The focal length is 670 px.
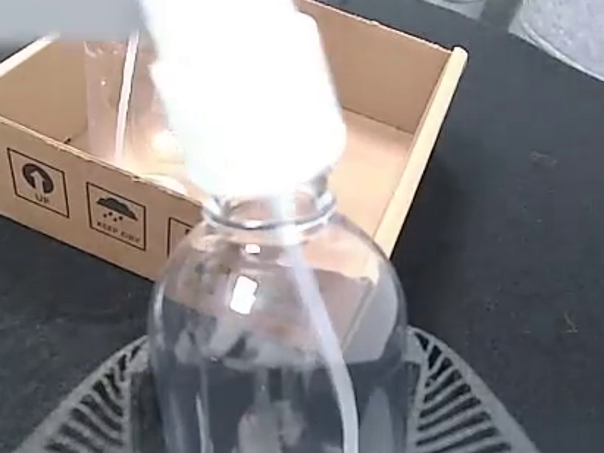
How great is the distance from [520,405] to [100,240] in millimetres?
161

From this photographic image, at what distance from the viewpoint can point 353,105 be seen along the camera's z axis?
334mm

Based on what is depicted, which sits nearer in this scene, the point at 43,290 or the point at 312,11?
the point at 43,290

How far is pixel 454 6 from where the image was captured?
0.592m

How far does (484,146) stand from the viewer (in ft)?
1.099

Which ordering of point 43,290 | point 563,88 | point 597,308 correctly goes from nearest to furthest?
point 43,290 → point 597,308 → point 563,88

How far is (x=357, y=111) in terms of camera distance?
1.098 feet

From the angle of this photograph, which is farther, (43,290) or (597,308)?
(597,308)

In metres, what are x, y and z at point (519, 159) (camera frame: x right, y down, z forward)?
(0.107, -0.033, 0.332)

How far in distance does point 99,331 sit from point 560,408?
16.4 centimetres

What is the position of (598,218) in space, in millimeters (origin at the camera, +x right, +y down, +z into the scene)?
(137, -4, 312)

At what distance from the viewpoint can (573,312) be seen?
0.271 metres

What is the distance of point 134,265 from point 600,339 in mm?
181

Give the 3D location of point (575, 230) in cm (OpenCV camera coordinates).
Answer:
(12.3, 0.2, 30.5)

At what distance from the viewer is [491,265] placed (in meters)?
0.281

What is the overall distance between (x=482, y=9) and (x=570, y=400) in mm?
441

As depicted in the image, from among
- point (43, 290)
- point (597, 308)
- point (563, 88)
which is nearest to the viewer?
point (43, 290)

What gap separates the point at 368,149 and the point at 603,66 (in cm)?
33.9

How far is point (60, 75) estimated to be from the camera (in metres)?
0.266

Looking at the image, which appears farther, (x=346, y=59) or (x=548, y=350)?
(x=346, y=59)

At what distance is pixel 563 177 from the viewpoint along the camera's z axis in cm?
32.8

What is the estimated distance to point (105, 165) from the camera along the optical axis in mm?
215
